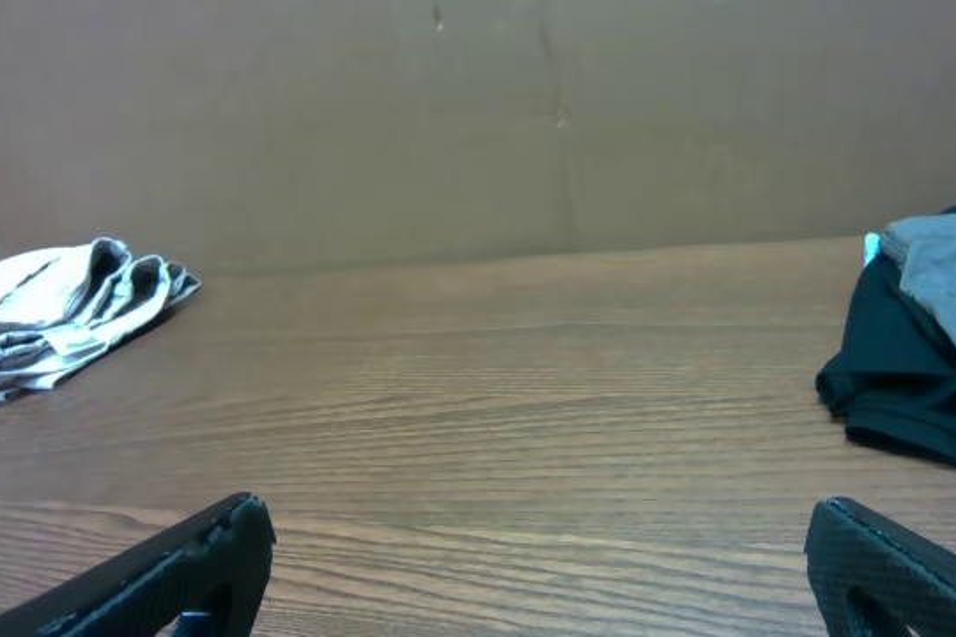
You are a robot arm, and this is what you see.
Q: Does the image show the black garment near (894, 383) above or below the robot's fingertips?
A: above
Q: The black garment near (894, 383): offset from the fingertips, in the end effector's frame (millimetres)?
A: 209 mm to the right, 105 mm down and 220 mm forward
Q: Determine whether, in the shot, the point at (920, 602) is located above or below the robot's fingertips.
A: below
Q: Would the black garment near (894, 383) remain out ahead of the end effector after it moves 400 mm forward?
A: nope
